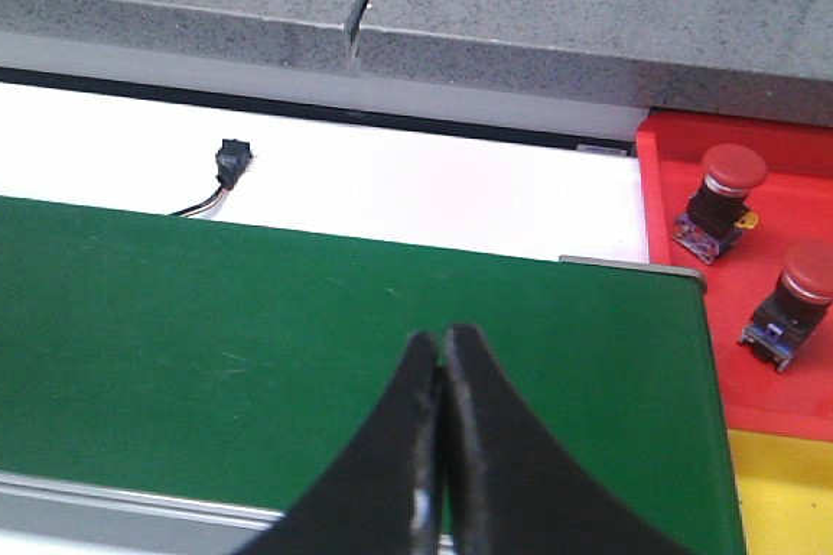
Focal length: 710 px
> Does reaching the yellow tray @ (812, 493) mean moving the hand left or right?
Relative to the gripper, the yellow tray is on the right.
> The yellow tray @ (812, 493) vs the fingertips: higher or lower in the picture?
In the picture, the yellow tray @ (812, 493) appears lower than the fingertips.
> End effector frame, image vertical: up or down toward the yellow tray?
In my own camera frame, to point at the yellow tray I have to go down.
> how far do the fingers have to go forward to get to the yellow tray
The remaining forward travel before the fingers are even with the yellow tray is 19.5 cm.
